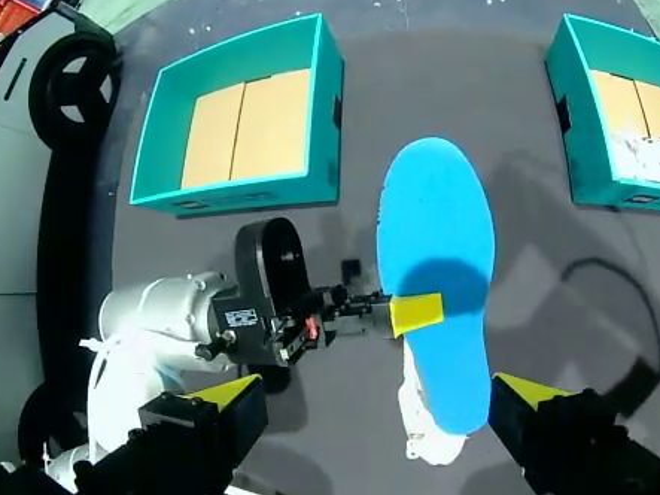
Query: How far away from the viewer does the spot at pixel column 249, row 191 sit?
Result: 46.5 centimeters
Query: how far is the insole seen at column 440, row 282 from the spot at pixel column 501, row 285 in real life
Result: 28.3 centimeters
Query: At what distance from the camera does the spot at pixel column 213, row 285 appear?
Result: 27.8 centimeters
